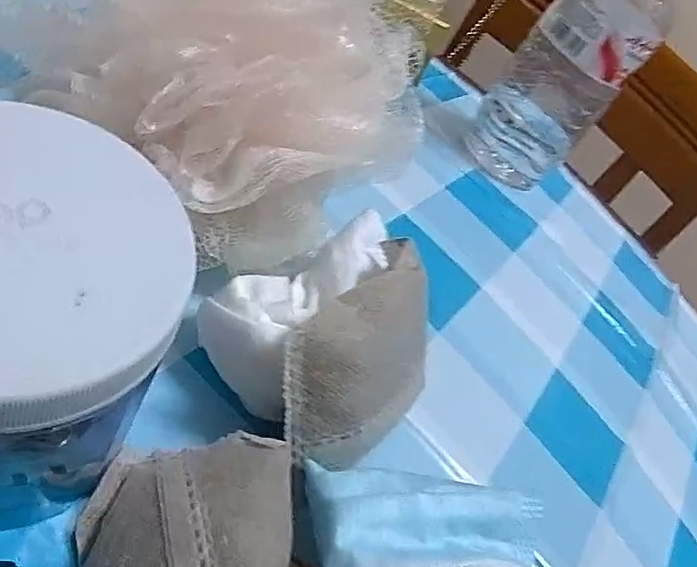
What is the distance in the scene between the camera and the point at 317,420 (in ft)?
0.65

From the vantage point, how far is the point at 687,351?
1.491 feet

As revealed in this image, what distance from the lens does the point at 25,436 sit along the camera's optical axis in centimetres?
12.4

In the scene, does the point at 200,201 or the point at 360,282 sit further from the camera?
the point at 360,282

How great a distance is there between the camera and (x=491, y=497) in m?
0.20

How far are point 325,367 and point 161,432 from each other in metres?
0.06

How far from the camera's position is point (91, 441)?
148 mm

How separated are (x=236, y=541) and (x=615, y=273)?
384mm

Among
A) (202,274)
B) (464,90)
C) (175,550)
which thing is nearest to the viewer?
(175,550)

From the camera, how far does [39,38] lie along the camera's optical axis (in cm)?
18.5

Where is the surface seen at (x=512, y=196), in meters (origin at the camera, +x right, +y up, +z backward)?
(0.112, 0.062, -0.444)

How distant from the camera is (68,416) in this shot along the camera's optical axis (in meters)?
0.12

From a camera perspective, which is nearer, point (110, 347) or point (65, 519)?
point (110, 347)

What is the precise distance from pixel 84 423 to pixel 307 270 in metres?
0.12

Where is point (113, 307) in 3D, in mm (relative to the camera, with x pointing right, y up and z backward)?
(-49, -4, -135)

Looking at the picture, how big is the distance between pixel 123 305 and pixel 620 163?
795mm

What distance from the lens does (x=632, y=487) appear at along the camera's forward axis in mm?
312

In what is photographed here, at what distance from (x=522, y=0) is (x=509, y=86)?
17.58 inches

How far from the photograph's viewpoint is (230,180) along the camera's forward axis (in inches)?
7.90

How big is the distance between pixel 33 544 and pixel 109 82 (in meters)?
0.14

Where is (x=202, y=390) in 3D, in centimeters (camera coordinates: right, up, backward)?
(-4.9, -3.6, -21.8)

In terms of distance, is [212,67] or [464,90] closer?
[212,67]

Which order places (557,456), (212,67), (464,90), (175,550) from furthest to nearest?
1. (464,90)
2. (557,456)
3. (212,67)
4. (175,550)
